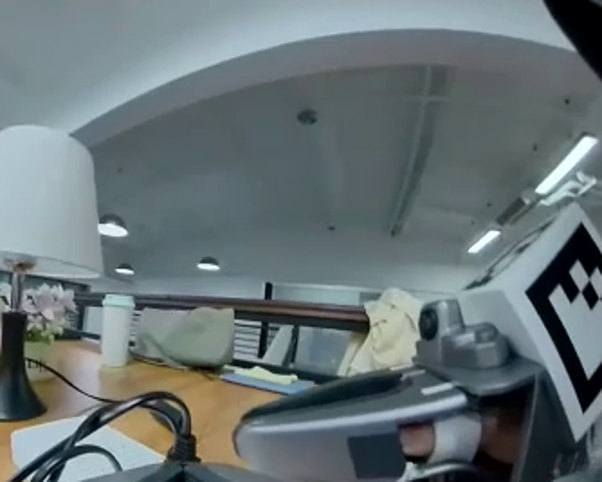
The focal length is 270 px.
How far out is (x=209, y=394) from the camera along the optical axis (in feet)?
1.465

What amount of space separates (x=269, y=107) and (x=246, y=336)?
4.870 meters

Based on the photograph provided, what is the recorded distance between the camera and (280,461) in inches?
3.70

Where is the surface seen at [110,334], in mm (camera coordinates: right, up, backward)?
(-454, -212, -522)

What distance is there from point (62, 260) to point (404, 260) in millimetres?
6345

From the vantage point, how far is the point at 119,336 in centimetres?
53.3

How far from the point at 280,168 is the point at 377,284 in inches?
133.06

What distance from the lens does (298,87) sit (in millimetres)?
2895

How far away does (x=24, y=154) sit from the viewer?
203 mm

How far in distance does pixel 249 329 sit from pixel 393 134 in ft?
15.716

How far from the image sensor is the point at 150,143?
3363 mm

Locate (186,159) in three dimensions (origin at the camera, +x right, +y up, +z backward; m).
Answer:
(-1.534, 1.239, -3.785)

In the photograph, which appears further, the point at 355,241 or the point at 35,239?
the point at 355,241

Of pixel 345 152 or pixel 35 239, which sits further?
pixel 345 152

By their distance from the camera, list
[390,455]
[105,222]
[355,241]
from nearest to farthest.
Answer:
[390,455] < [105,222] < [355,241]

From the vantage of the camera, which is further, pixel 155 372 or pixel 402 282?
pixel 402 282

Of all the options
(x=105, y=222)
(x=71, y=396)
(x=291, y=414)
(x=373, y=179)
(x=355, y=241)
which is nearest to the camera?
(x=291, y=414)

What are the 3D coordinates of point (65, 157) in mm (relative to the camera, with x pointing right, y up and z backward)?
(-253, 119, -245)

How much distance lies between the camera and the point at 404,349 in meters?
0.734

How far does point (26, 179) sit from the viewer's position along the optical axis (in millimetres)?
195

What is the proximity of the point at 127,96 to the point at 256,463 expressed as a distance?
1.937 meters

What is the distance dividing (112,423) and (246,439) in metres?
0.264

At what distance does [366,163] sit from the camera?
4149 millimetres
